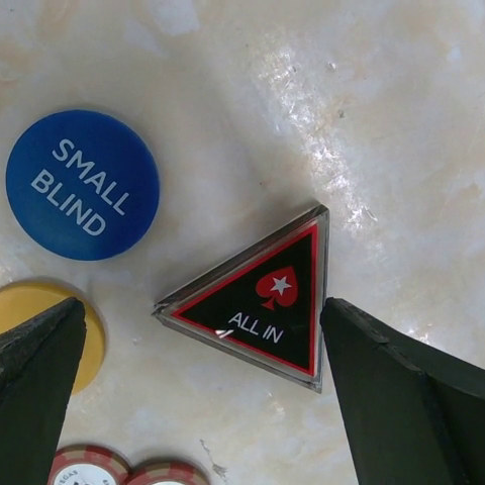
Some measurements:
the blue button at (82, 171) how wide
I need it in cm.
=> 4.8 cm
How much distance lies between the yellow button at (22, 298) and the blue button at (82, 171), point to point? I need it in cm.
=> 5.1 cm
